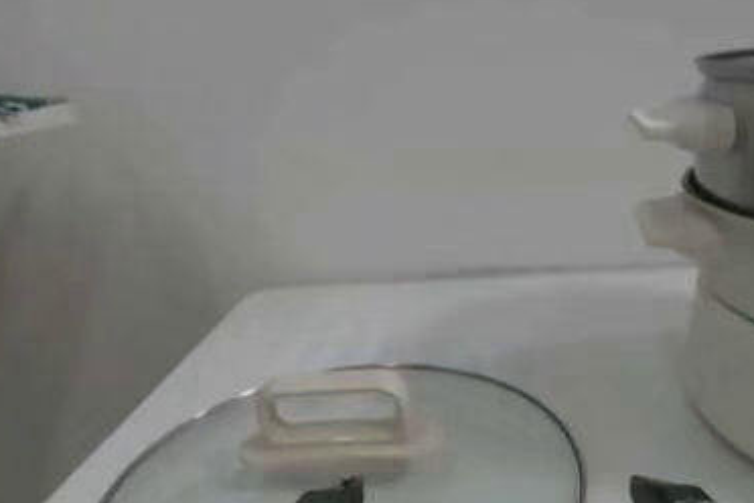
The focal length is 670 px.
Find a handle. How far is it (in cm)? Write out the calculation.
Position in the image: (682, 230)
Opposite edges: (661, 247), (697, 208)
Apparent size = √((697 - 661)² + (247 - 208)²) = 53 px
True size ≈ 2.9 cm
Depth = focal length · true size / apparent size = 670 · 2.9 / 53 = 36.7 cm
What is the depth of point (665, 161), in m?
0.67
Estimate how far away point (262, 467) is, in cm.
41.4
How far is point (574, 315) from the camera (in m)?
0.61
